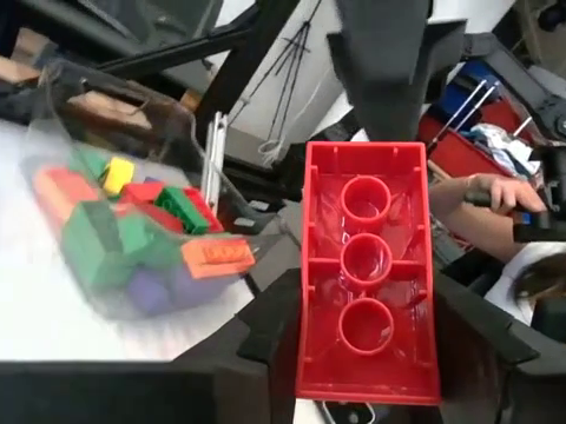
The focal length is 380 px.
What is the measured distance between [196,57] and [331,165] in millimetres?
461

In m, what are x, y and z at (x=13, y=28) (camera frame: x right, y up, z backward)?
(-0.440, 0.301, -0.668)

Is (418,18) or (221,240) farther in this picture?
(221,240)

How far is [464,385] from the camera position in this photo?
0.069 m

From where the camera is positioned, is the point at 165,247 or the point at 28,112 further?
the point at 28,112

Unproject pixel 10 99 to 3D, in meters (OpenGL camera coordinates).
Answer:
(-0.305, 0.126, -0.456)

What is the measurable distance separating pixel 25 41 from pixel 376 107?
763mm

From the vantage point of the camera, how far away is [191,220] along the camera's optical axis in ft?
1.292

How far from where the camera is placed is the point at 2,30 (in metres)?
0.666

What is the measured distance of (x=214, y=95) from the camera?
1.833 ft

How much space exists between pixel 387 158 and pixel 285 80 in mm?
3581

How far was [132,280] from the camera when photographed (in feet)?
1.116

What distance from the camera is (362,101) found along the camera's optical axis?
0.478ft

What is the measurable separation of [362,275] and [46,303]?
294 mm

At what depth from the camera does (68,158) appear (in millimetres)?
346

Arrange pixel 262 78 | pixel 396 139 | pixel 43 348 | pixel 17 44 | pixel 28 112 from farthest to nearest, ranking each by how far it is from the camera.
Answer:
pixel 262 78 → pixel 17 44 → pixel 28 112 → pixel 43 348 → pixel 396 139

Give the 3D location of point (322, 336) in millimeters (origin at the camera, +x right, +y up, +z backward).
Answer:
(10, -30, -90)

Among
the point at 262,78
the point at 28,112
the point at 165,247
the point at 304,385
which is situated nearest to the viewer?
the point at 304,385

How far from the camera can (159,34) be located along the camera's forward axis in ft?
2.708

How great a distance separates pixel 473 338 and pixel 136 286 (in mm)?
323

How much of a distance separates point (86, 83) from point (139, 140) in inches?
3.78

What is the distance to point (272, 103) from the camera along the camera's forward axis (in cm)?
357.0

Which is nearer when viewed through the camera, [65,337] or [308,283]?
[308,283]
